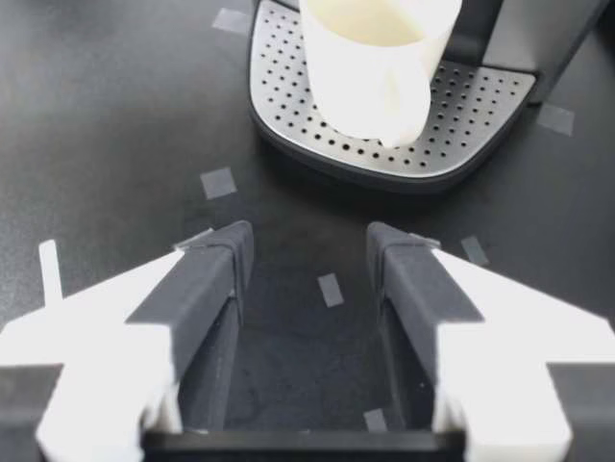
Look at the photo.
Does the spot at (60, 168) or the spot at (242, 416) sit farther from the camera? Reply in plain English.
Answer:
When the spot at (60, 168) and the spot at (242, 416) are compared by camera distance, the farther is the spot at (60, 168).
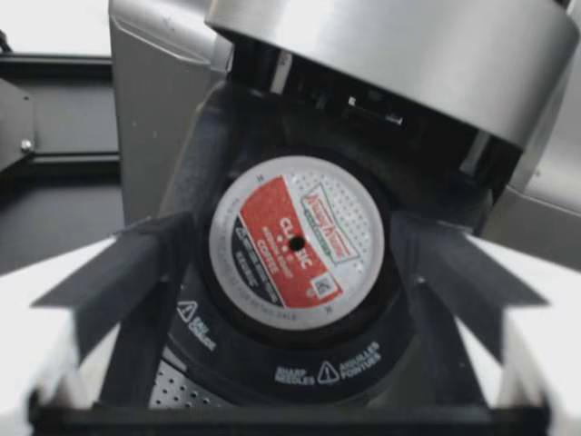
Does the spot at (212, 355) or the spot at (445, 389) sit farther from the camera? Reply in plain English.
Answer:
When the spot at (212, 355) and the spot at (445, 389) are compared by camera distance, the farther is the spot at (212, 355).
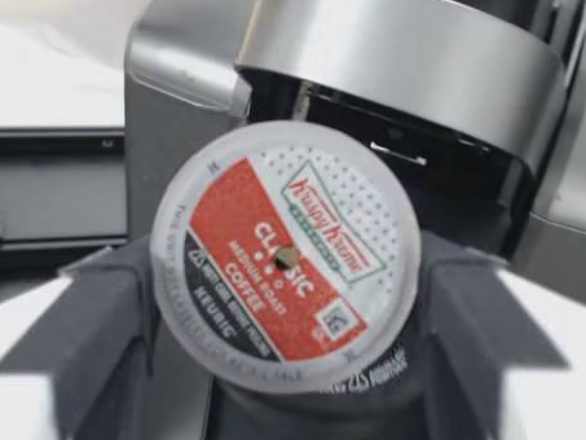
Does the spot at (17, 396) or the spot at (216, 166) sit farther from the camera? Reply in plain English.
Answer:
When the spot at (17, 396) and the spot at (216, 166) are compared by camera distance, the farther is the spot at (216, 166).
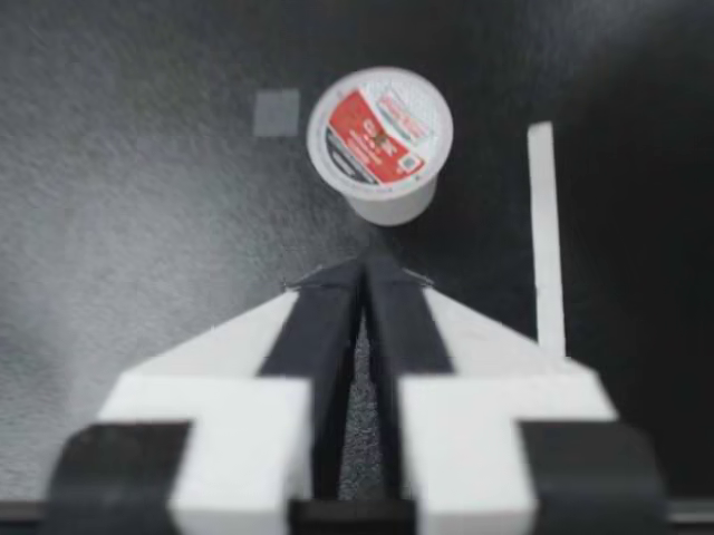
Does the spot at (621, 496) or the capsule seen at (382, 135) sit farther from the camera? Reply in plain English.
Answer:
When the spot at (621, 496) and the capsule seen at (382, 135) are compared by camera distance, the farther is the capsule seen at (382, 135).
